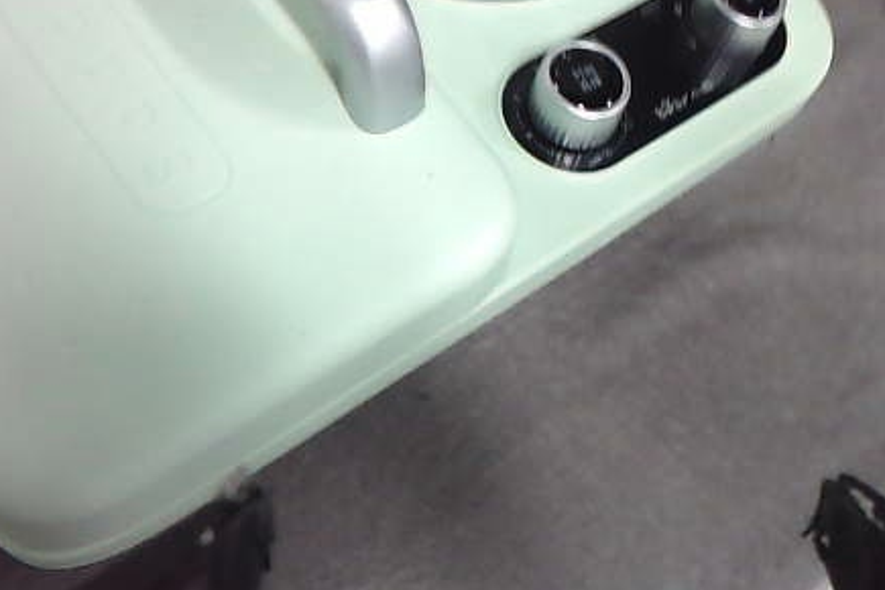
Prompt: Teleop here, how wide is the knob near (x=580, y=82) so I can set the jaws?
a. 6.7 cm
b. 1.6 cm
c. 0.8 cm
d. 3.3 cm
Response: d

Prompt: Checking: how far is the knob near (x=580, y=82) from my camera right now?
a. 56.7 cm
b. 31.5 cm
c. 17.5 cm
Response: b

